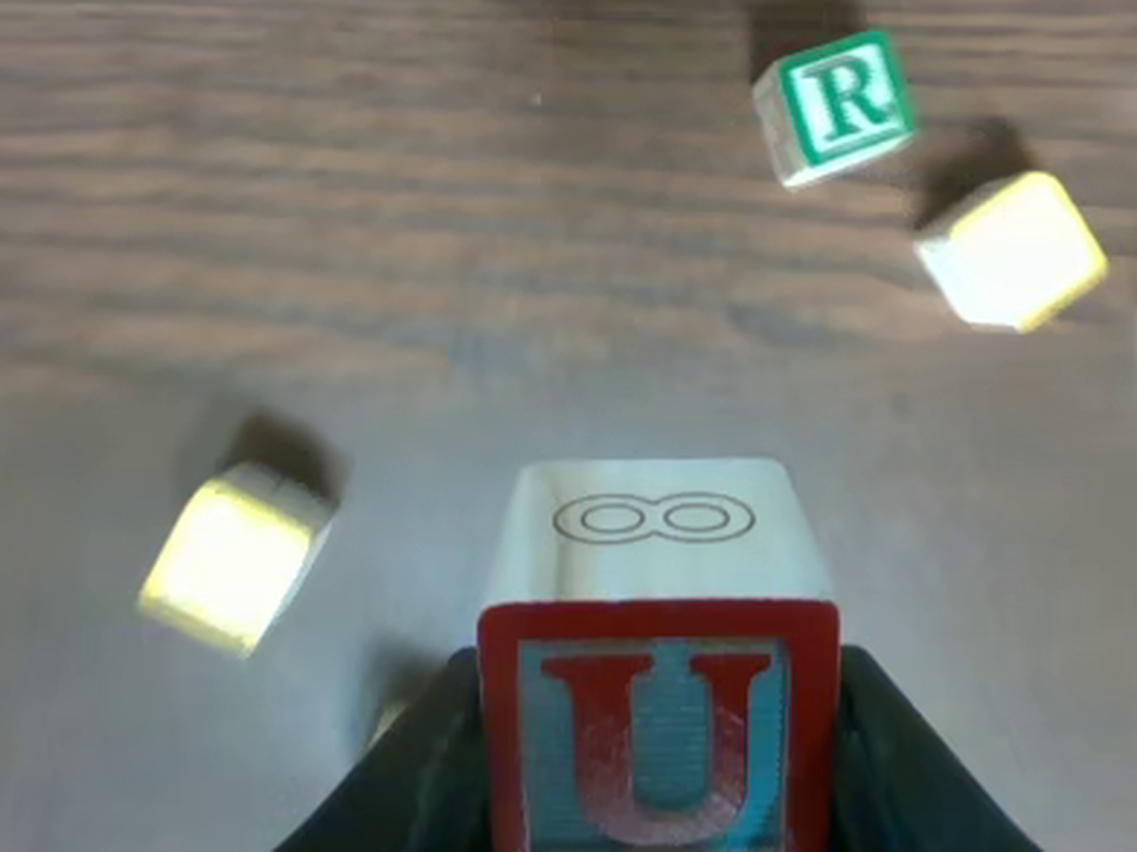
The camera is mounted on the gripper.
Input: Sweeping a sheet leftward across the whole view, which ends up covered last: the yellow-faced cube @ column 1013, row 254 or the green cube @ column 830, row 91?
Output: the green cube
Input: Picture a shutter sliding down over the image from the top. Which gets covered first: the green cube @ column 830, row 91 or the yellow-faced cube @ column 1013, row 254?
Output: the green cube
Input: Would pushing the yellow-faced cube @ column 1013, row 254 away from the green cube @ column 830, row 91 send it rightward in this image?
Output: yes
